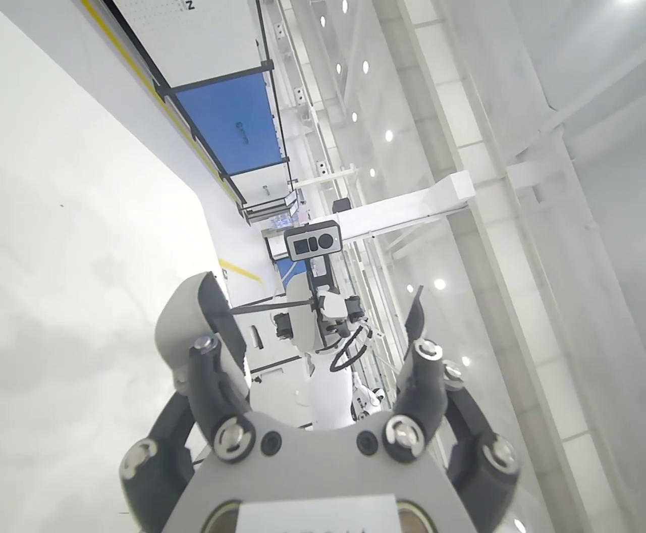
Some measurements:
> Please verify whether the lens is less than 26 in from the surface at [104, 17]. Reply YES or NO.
NO
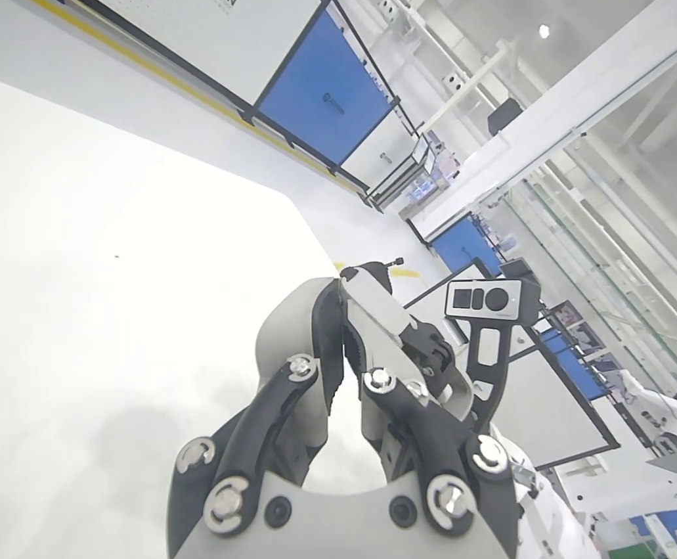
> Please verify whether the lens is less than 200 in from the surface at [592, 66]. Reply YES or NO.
YES
